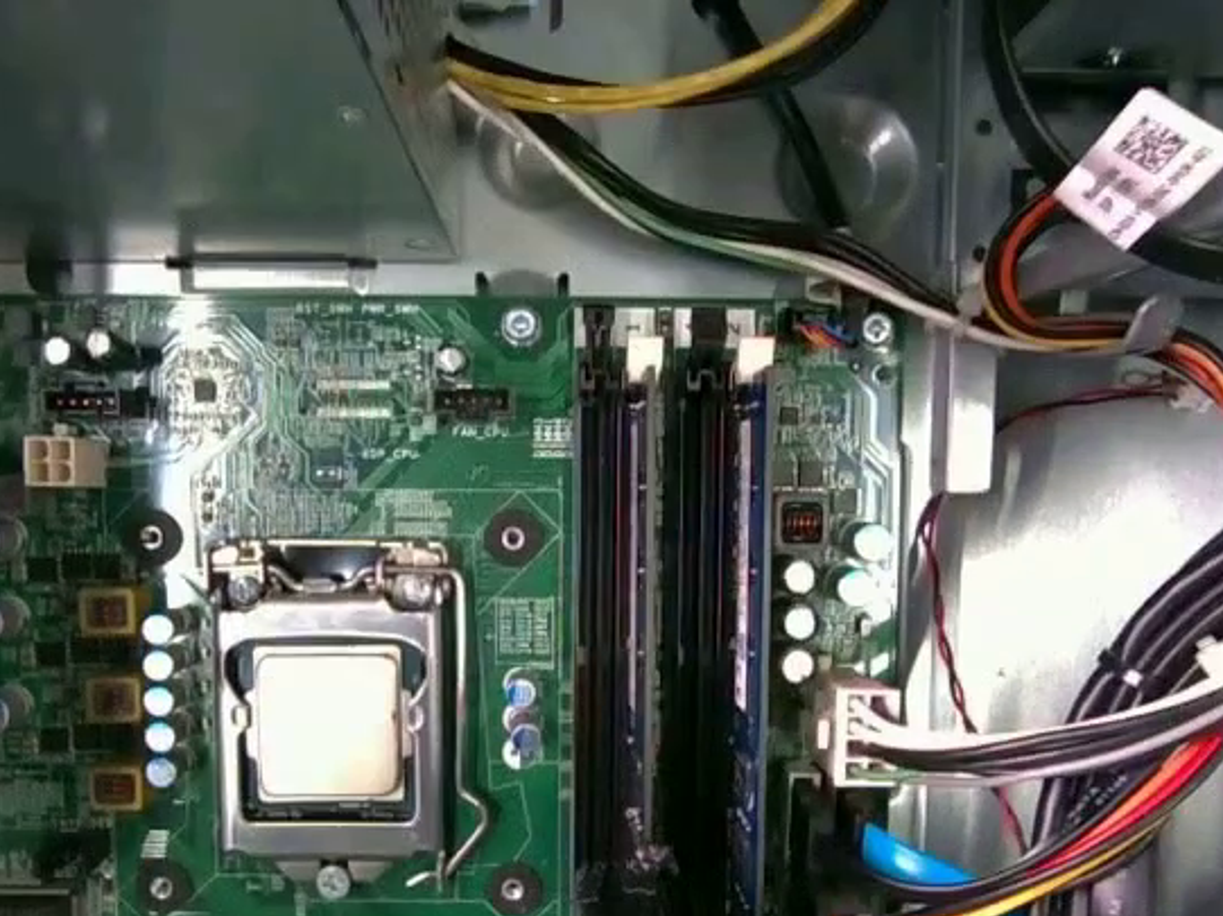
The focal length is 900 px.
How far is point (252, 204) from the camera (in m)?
0.15
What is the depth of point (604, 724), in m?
0.19
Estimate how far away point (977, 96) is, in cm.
18.6
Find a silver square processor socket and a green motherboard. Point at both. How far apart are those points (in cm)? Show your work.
Silver square processor socket: at (322, 720), depth ≈ 18.3 cm
Green motherboard: at (410, 387), depth ≈ 18.4 cm
Gap across the image ≈ 7.0 cm
Depth gap = 18.4 − 18.3 = 0.1 cm
Straight-line distance = √(gap across the image² + depth gap²) = √(7.0² + 0.1²) = 7.0 cm
